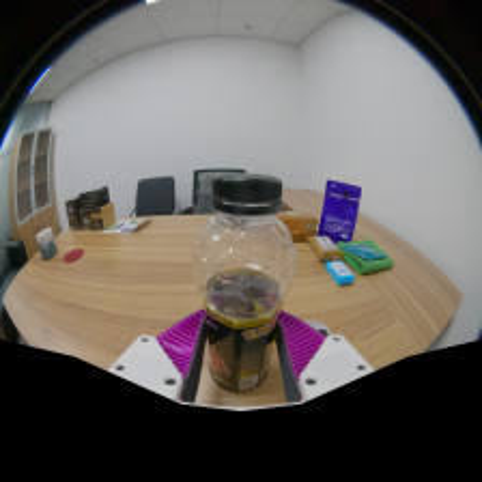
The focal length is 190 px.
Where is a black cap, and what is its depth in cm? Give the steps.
Location: (250, 194)
Opposite edges: (247, 175), (247, 214)
Apparent span = 214 - 175 = 39 px
Actual span ~ 1.9 cm
Depth = focal length * actual span / apparent span = 190 * 1.9 / 39 = 9.3 cm
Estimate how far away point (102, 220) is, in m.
0.589
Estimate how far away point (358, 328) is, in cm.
25.2
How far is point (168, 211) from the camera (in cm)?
153.7
